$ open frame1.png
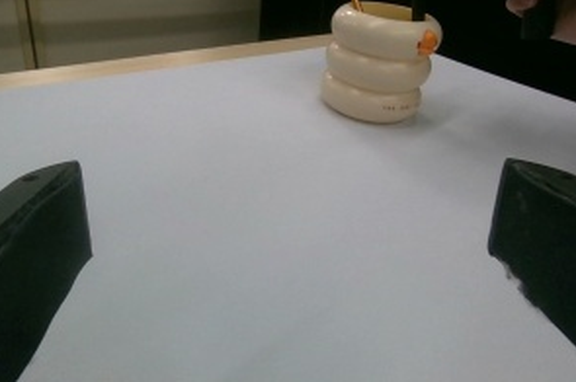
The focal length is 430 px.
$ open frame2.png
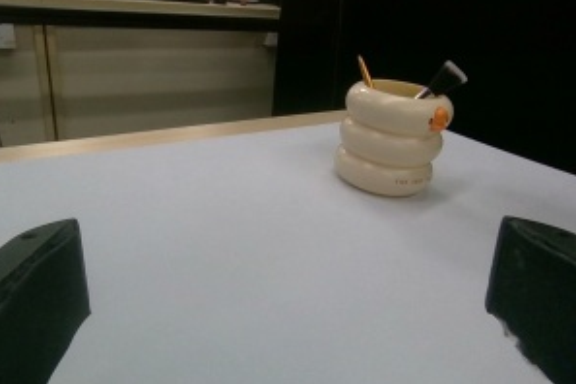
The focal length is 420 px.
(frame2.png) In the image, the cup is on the right.
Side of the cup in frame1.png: right.
